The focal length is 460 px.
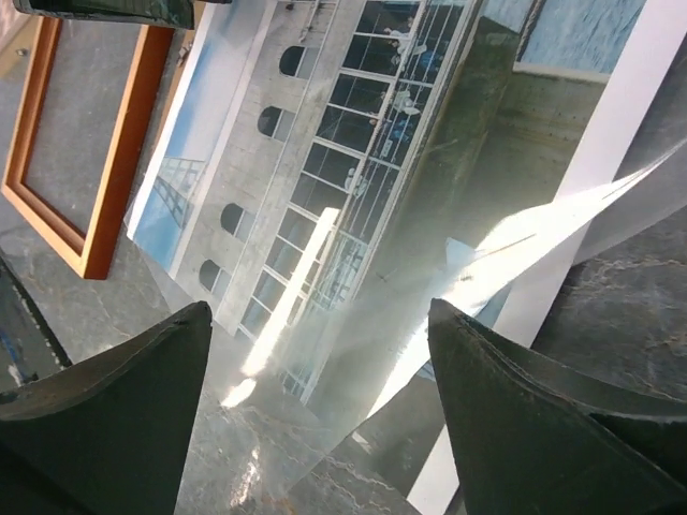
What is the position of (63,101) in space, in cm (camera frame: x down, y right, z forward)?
(-18.1, -32.3, 51.8)

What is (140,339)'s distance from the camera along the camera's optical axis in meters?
0.108

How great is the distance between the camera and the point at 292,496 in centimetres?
22.0

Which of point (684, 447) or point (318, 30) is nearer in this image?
point (684, 447)

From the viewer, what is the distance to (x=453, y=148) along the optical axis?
18.4 centimetres

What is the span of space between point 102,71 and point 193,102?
0.202 metres

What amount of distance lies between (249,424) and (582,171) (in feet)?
0.644

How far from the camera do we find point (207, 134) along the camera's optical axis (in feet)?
0.993

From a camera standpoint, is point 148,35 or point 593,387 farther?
point 148,35

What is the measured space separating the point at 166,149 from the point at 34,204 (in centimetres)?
29.1

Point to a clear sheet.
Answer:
(556, 215)

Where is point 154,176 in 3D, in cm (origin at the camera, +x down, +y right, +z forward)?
(-6.1, -14.3, 34.3)

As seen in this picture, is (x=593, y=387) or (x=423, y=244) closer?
(x=593, y=387)

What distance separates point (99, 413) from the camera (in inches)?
2.94

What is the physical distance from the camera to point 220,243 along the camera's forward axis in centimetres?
27.6

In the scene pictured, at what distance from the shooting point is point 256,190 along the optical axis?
0.262 meters

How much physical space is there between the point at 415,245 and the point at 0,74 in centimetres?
85.2

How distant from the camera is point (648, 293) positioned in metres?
0.141
